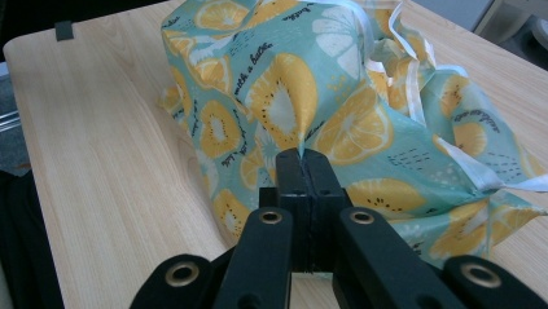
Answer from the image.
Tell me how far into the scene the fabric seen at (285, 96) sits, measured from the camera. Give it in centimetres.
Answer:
13.9 centimetres
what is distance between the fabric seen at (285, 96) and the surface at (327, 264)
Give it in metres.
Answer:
0.084 metres
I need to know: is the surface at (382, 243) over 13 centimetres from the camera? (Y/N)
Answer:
N
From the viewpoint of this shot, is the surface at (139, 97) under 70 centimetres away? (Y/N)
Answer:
Y
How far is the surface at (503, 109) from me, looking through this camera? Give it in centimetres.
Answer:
33.6 centimetres
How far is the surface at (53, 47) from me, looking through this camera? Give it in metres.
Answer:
0.369 metres
